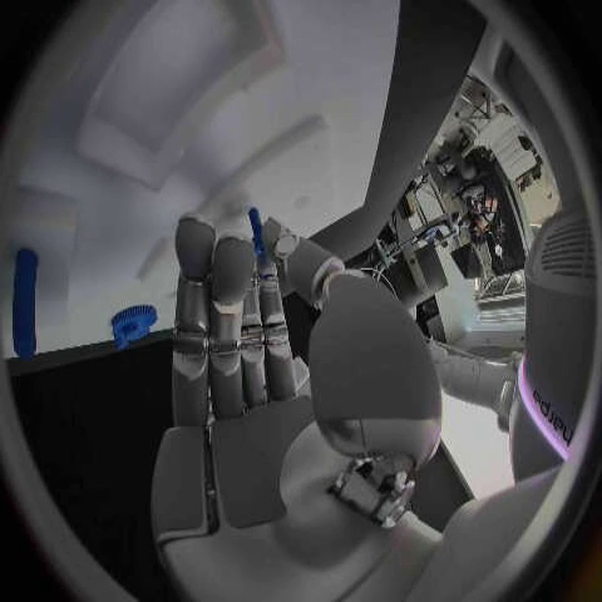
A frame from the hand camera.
### Looking at this photo, what's the depth of the spot at pixel x=378, y=207 (metres)? Round it.
0.26

### Give the depth of the spot at pixel x=354, y=231 relative to the camera. Give it in metres. Round it.
0.33

### What's the distance between the spot at pixel x=228, y=183 and the spot at pixel x=164, y=251 (metres)? Round it.
0.07

### How far away does the spot at pixel x=164, y=251 sit from the point where this was shot (metres)? Round it.
0.11

### How far is the spot at pixel x=228, y=183 from me, looking through this camera (metres)? Round it.
0.09

